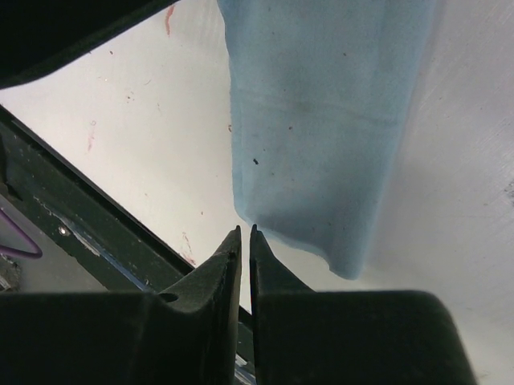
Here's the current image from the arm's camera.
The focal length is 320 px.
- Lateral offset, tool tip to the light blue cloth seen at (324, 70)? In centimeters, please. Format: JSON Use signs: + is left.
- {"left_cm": -2.8}
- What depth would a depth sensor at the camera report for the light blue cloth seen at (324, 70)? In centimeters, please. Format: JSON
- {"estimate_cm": 10.6}
